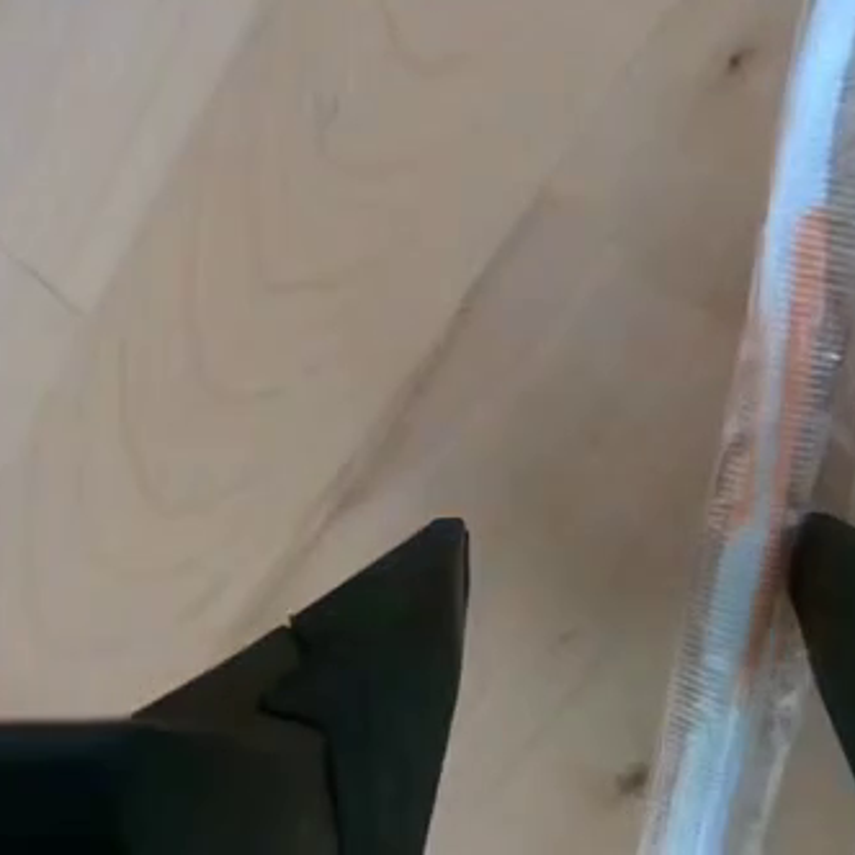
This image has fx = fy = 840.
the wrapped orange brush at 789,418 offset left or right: right: 1.6 cm
